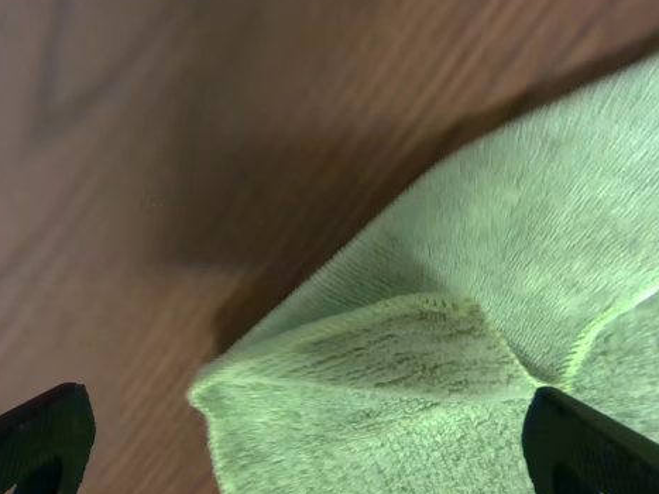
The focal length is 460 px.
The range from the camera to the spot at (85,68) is 22.0cm.
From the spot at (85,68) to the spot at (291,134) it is 11.8cm.
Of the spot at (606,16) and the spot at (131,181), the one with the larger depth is the spot at (131,181).
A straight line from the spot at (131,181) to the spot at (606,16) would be 19.9cm long.
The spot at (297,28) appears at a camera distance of 19.0cm.
